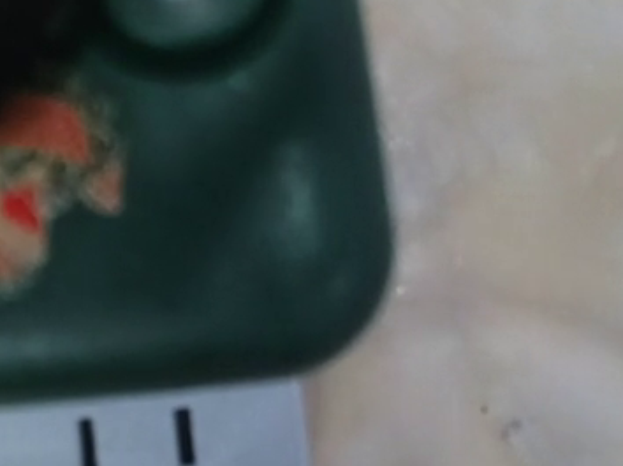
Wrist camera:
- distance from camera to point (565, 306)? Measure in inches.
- 5.8 inches
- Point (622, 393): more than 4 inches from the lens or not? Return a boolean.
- True
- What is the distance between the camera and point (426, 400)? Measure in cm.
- 14.2 centimeters
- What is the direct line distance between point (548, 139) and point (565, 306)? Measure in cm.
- 2.8 centimeters
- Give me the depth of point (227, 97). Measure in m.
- 0.059 meters
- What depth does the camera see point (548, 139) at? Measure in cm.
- 15.1 centimeters
